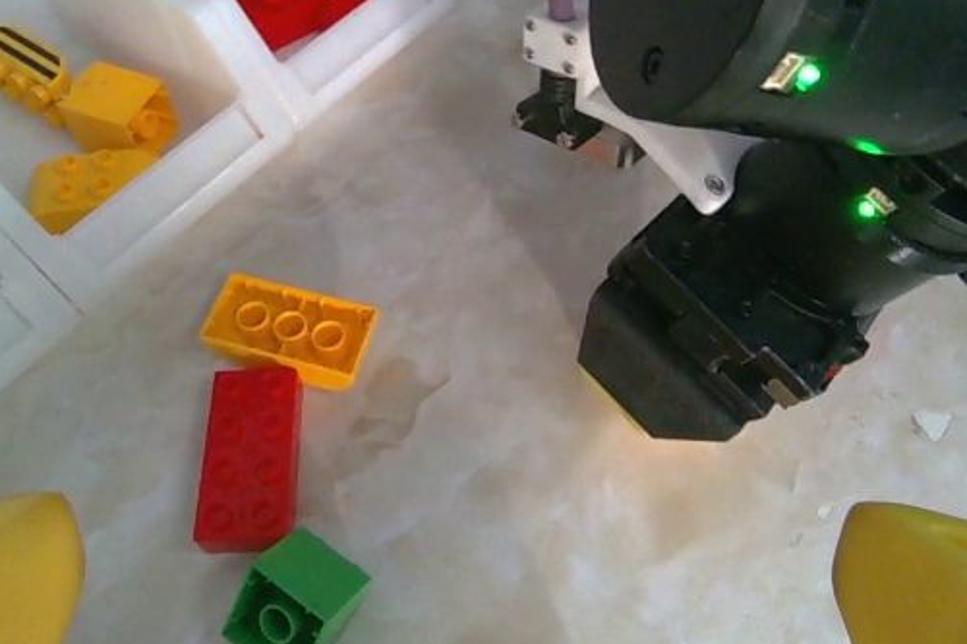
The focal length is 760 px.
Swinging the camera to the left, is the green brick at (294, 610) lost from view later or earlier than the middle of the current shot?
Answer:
later
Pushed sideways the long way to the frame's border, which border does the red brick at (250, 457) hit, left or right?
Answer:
right
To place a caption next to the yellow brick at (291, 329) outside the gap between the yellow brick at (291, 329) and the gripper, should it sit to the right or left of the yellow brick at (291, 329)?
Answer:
left
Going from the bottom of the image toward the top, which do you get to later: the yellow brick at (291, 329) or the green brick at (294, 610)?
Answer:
the yellow brick
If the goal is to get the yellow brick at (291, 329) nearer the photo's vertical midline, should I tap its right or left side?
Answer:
left
